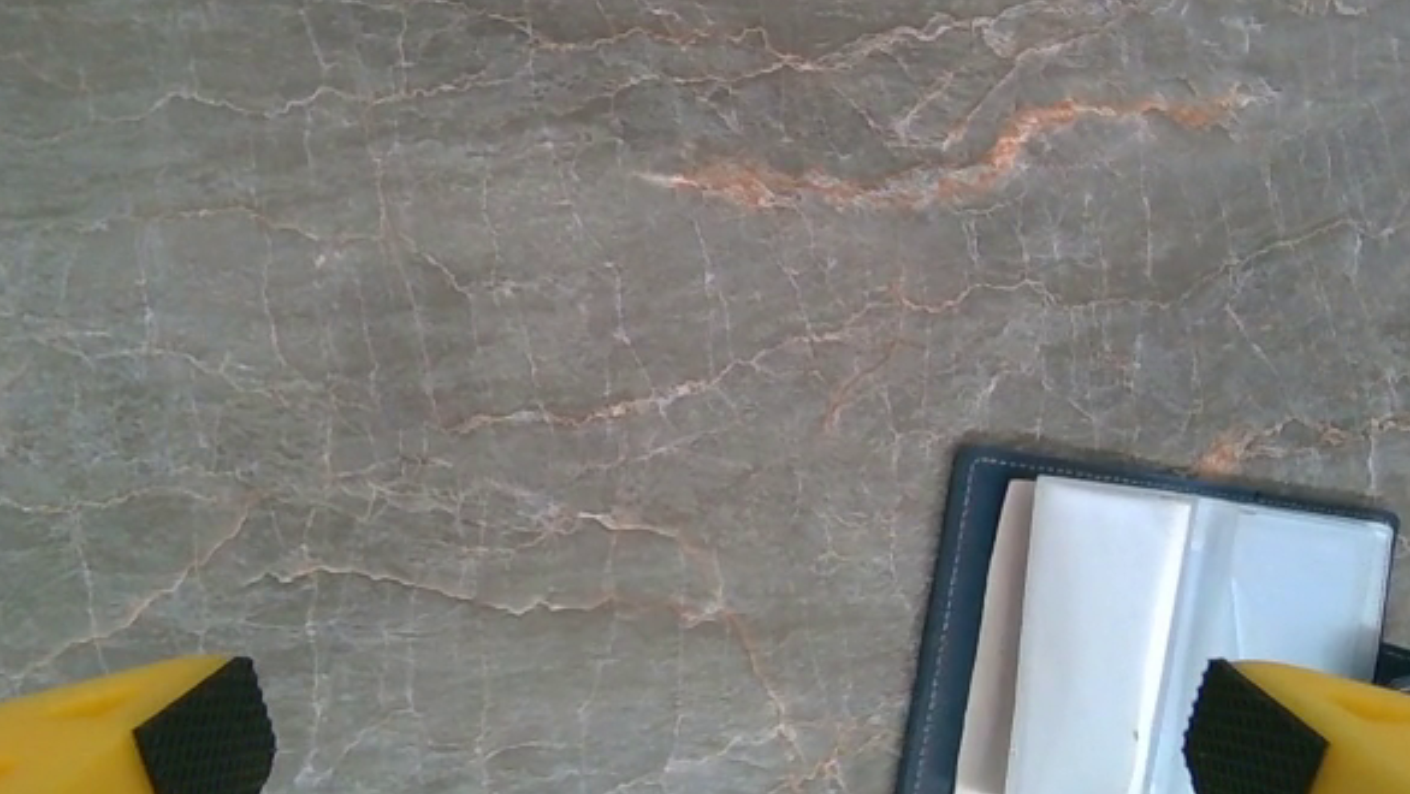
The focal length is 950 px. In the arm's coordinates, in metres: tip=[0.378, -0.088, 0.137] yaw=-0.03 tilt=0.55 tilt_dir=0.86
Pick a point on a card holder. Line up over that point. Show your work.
Card holder: pixel (944, 667)
Where the gripper would land: (531, 495)
Gap right in the image ≈ 0.104 m
Gap up in the image ≈ -0.051 m
Image right, in the arm's axes = (cos(yaw), sin(yaw)) = (cos(-0.03), sin(-0.03)) = (1.000, -0.030)
Image up, in the arm's axes = (-sin(yaw), cos(yaw)) = (0.030, 1.000)
Move = gap right * image right + gap up * image up = 0.104 * (1.000, -0.030) + (-0.051) * (0.030, 1.000) = (0.102, -0.054) m
New position = tip + move = (0.378, -0.088) + (0.102, -0.054) = (0.480, -0.142) m
Length of the move = sqrt(0.102^2 + (-0.054)^2) = 0.115 m
Already lined up (within 0.02 m)? 0.115 >= 0.02, so no
